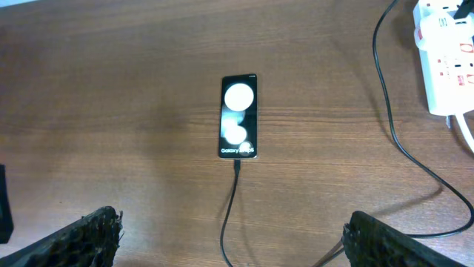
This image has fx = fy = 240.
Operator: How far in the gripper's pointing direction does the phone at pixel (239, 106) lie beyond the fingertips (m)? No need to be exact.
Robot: 0.37
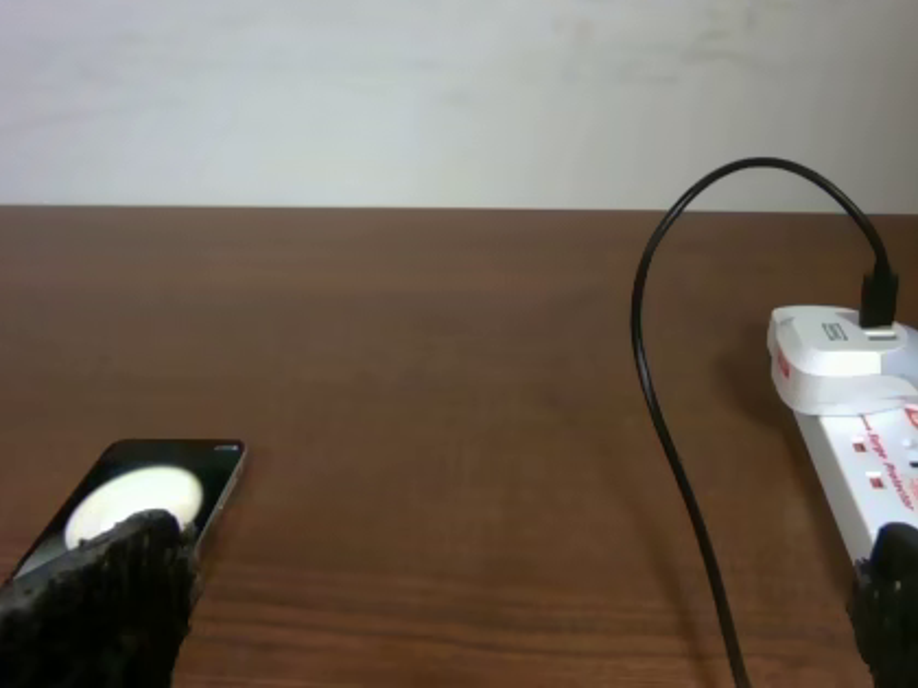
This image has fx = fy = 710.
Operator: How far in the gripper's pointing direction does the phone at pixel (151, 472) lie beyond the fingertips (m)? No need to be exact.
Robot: 0.20
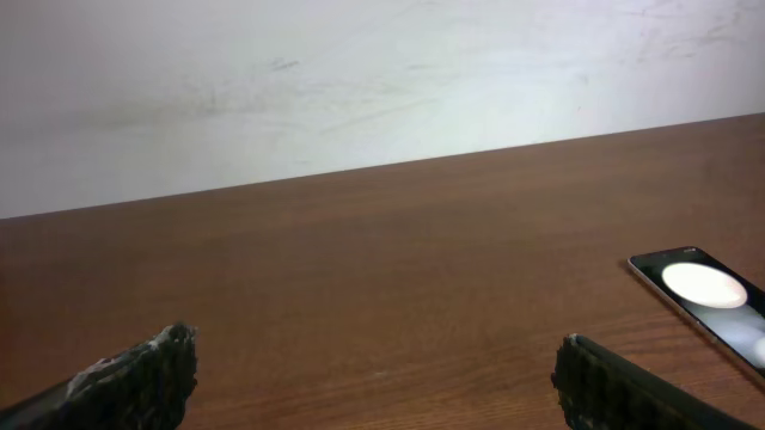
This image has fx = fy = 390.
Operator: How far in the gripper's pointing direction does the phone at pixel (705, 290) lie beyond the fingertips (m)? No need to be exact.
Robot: 0.19
